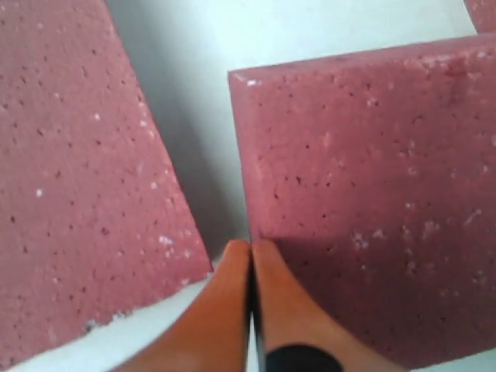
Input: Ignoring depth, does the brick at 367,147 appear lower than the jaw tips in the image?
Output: No.
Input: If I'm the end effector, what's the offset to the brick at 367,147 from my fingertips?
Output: Right: 3.4 cm, then up: 3.8 cm, then forward: 0.8 cm.
